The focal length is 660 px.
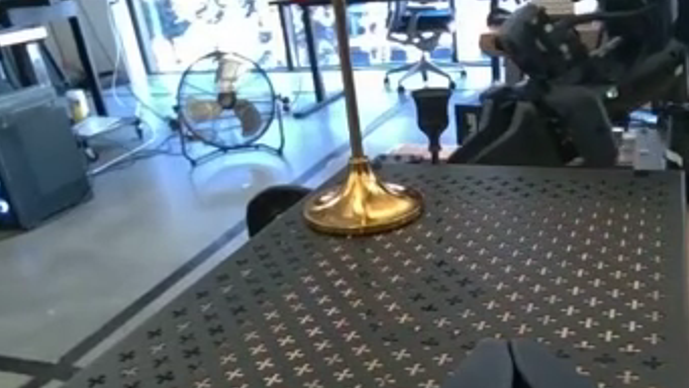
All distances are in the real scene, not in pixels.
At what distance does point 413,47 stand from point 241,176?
190.4 cm

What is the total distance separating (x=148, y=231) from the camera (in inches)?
133.98

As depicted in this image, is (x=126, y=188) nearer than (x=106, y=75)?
Yes

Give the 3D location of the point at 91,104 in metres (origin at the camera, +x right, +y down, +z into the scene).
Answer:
(-1.889, -0.666, 5.445)

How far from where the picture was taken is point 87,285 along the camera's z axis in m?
2.86

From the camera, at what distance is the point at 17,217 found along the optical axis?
12.262 feet

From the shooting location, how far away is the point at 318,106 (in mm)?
5323

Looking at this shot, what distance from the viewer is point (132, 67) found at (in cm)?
560.6

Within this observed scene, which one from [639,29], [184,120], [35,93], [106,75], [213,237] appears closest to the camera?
[639,29]

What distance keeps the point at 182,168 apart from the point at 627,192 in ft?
13.59

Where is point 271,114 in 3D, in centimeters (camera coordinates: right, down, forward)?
(-45.2, -51.1, 448.8)

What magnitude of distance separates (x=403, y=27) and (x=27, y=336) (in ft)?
11.49

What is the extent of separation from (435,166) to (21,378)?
7.164 ft

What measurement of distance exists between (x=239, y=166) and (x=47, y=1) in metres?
1.56

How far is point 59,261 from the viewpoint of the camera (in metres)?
3.18

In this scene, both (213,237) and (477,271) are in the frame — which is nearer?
(477,271)

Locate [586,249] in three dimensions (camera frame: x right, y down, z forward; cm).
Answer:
(11.8, 2.7, 30.5)

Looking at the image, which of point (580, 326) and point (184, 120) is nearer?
point (580, 326)

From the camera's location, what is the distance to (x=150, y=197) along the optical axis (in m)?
3.89

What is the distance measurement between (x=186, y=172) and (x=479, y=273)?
4.11 metres

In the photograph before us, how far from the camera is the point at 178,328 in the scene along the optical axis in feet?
0.95

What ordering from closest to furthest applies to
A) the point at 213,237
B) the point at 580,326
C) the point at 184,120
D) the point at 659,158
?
the point at 580,326, the point at 659,158, the point at 213,237, the point at 184,120

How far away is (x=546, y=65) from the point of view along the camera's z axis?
49.4cm
